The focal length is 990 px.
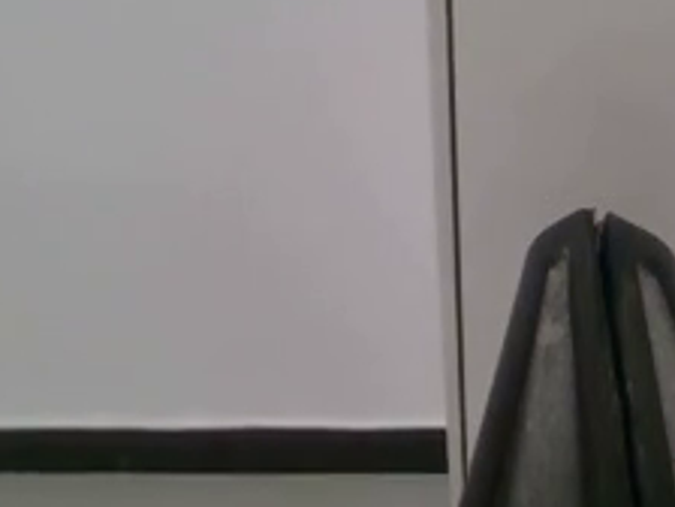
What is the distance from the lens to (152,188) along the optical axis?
92.1 centimetres

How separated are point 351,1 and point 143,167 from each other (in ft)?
0.81

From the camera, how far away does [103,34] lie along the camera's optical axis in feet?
2.73

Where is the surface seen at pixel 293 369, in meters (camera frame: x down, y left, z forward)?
(0.121, 0.043, 1.051)

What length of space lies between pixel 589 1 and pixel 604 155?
0.287 feet

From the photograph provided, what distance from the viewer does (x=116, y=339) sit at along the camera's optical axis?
1049mm

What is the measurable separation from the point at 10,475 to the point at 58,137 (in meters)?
0.47

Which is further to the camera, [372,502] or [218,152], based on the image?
[372,502]

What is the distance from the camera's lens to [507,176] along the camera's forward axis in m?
0.52

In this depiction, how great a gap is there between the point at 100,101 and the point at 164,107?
0.168 feet

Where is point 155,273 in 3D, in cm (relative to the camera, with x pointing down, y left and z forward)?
(2.0, 16.8, 98.5)

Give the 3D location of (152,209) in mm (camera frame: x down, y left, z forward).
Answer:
(-38, 162, 937)

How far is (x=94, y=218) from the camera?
95.3 cm

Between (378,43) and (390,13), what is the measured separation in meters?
0.03

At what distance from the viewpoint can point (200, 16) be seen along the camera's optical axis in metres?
0.81

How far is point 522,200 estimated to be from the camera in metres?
0.53

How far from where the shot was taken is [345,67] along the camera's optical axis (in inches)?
32.19

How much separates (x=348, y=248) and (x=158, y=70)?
0.23m

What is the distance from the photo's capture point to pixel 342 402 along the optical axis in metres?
1.07
